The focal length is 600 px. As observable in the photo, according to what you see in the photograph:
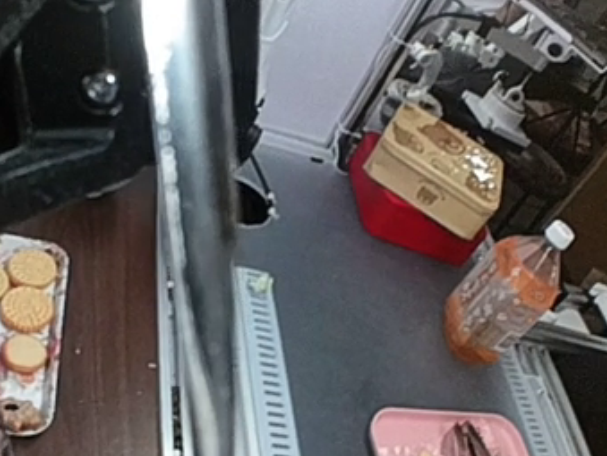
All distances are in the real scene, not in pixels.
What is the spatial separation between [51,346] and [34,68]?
42.9 cm

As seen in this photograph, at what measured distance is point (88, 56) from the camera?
0.329ft

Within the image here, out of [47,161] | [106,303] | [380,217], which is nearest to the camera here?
[47,161]

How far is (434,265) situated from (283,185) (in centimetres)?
24.0

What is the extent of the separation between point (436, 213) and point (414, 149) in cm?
9.0

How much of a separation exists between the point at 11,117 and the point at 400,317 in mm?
662

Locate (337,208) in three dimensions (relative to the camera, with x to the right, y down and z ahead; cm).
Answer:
(4.7, -2.8, 84.5)

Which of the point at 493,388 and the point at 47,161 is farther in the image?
the point at 493,388

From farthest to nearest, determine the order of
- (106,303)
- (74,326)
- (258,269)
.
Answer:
(258,269)
(106,303)
(74,326)

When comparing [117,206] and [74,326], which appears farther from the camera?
[117,206]

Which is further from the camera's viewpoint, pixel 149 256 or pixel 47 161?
pixel 149 256

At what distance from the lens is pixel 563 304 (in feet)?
3.085

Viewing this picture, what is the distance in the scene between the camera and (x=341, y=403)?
580 mm

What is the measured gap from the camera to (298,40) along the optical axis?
839 mm

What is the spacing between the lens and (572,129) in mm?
3876

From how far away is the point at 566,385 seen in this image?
31.36 inches

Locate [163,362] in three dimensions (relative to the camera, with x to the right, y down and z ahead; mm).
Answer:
(-126, 121, 525)

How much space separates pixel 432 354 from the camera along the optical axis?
702mm

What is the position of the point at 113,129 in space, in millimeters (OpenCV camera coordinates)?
(-35, -19, 110)

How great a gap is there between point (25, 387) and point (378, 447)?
1.077 feet

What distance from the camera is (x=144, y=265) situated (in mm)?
605

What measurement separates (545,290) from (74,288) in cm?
50.2

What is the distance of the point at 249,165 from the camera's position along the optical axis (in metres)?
0.831
